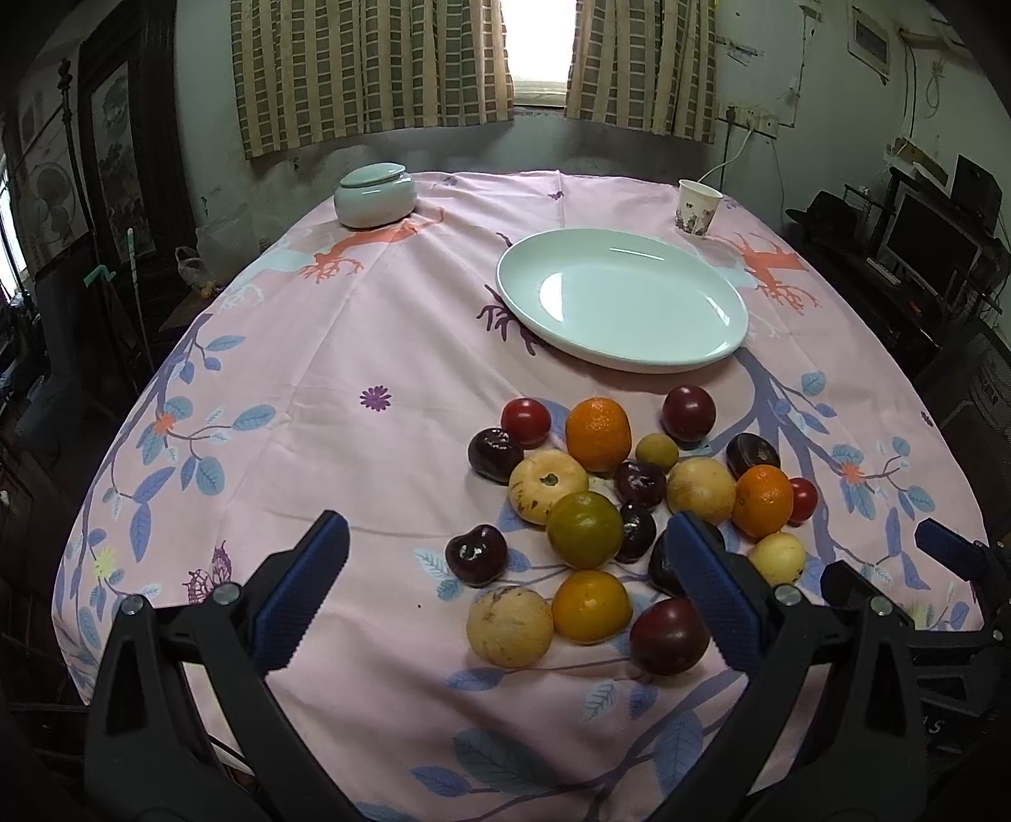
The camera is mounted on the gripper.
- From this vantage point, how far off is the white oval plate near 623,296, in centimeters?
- 38.2 cm
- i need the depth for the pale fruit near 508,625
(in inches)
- 5.9 in
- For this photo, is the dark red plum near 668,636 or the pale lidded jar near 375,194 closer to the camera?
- the dark red plum
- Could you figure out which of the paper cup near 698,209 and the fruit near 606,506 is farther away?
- the paper cup
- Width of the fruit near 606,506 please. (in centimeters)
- 3.6 cm
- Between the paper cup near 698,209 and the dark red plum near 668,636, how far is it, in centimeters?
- 56.3 cm
